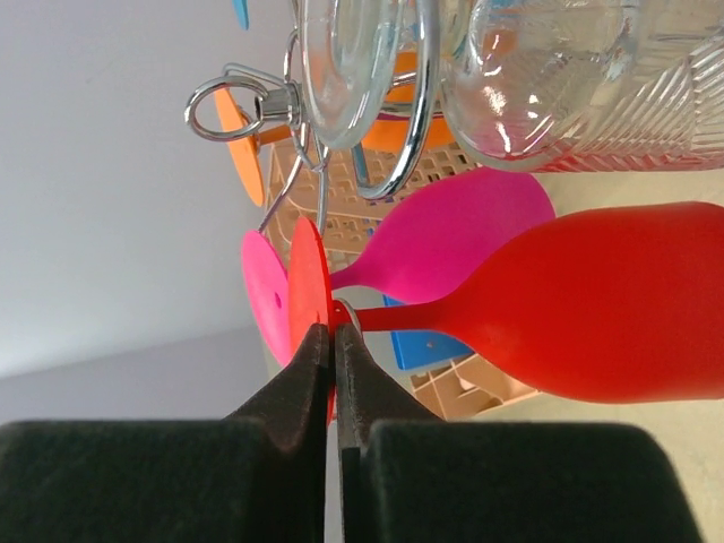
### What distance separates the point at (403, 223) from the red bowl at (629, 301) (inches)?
About 5.5 inches

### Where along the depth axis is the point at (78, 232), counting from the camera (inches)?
About 23.9 inches

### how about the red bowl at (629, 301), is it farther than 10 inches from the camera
No

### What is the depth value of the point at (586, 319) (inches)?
About 6.3 inches

